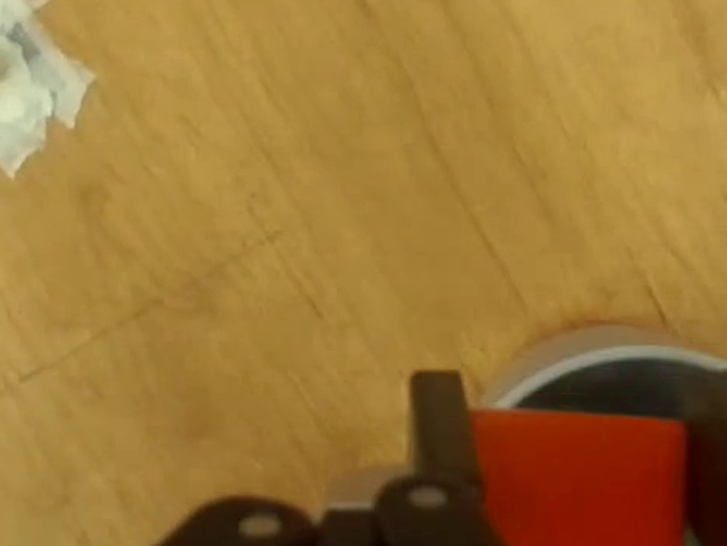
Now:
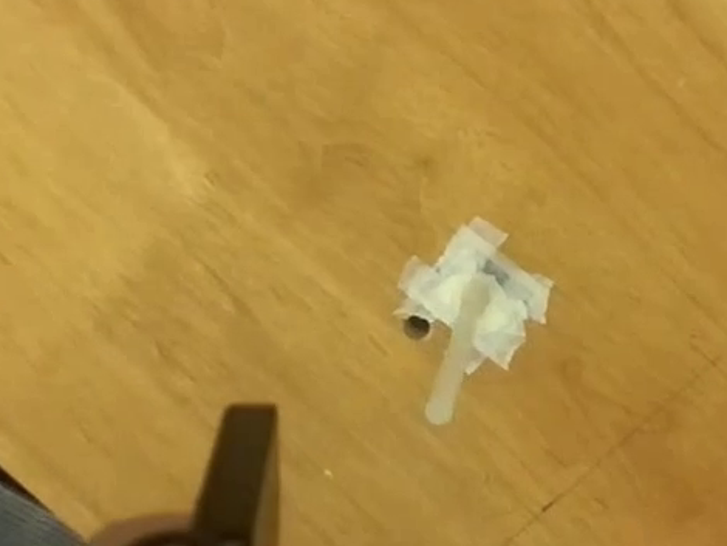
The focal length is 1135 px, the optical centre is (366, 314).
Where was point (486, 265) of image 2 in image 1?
[13, 29]
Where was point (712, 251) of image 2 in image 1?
[299, 90]
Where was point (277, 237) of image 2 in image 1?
out of view
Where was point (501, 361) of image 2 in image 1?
[8, 165]
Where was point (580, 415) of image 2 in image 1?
[93, 265]
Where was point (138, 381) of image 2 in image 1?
out of view
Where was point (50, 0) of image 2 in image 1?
out of view
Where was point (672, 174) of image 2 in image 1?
out of view
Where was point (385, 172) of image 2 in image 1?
out of view
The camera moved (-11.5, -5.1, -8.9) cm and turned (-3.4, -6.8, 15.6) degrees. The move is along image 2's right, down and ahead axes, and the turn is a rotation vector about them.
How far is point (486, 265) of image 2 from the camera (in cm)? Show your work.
Match in image 1: (13, 29)
Lens distortion: small
Corrected for the turn = (13, 29) rotated by (3.4, 6.8, -15.6) degrees = (80, 54)
Parallax in x = 80 − 486 = -406 px
Pixels from centre = 80 − 366 = -286 px
Depth = (focal length × move right − pixels from centre × move ahead) ÷ parallax = (1135 × (-11.5) − (-286) × (-8.9)) ÷ (-406) = (-13052.5 − 2545.4) ÷ (-406) = -15597.9 ÷ (-406) = 38.4 cm
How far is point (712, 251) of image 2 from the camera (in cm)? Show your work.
Match in image 1: (299, 90)
Lens distortion: small
Corrected for the turn = (299, 90) rotated by (3.4, 6.8, -15.6) degrees = (365, 29)
Parallax in x = 365 − 712 = -347 px
Pixels from centre = 365 − 366 = -1 px
Depth = (focal length × move right − pixels from centre × move ahead) ÷ parallax = (1135 × (-11.5) − (-1) × (-8.9)) ÷ (-347) = (-13052.5 − 8.9) ÷ (-347) = -13061.4 ÷ (-347) = 37.6 cm
